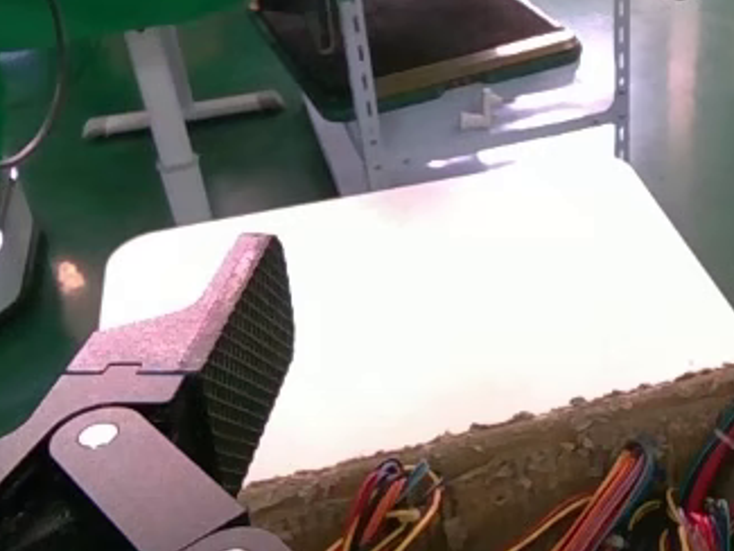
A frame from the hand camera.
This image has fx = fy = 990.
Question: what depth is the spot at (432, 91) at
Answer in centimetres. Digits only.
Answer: 177.5

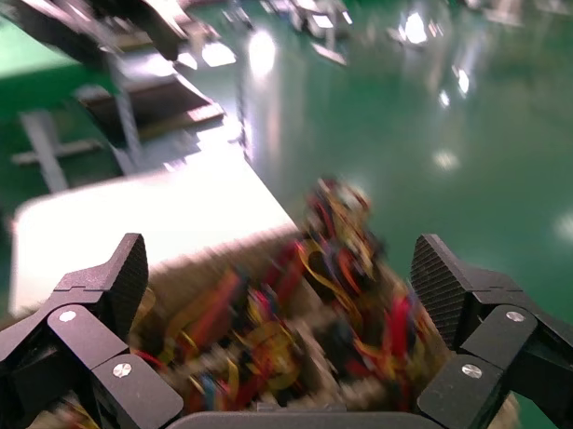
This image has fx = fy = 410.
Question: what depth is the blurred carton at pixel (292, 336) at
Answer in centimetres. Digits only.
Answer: 38.5

